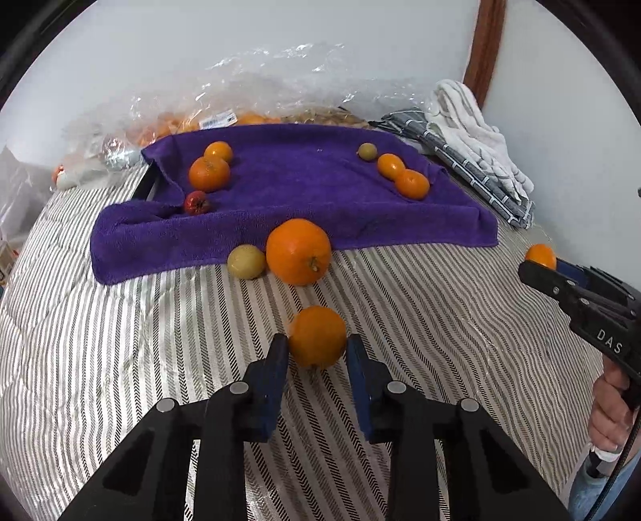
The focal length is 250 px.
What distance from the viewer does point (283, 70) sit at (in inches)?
11.79

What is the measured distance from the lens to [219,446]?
5.1 centimetres

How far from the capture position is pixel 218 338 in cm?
13.2

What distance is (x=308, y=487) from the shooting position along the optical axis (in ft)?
0.283

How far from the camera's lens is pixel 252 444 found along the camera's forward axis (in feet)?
0.316

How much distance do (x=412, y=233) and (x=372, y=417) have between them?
17.0 cm

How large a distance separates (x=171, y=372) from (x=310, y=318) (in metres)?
0.085

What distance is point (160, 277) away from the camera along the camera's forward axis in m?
0.151

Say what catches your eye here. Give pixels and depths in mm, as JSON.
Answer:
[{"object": "small red fruit", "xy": [196, 202], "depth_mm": 174}, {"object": "yellowish fruit", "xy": [246, 261], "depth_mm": 148}, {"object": "purple towel", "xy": [288, 188], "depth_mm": 228}]

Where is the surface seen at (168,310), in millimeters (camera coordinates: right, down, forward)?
(-95, 21, 137)

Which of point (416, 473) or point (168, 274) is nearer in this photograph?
point (416, 473)

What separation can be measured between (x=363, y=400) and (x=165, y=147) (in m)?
0.302

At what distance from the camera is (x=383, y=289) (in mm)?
172

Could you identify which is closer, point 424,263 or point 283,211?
point 283,211

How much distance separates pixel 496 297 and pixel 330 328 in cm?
17.7

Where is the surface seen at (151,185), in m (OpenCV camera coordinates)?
(-0.159, -0.090, 0.187)

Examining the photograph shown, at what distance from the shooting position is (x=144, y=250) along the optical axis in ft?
0.445

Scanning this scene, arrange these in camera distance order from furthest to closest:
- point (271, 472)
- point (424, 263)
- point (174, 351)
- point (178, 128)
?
1. point (178, 128)
2. point (424, 263)
3. point (174, 351)
4. point (271, 472)
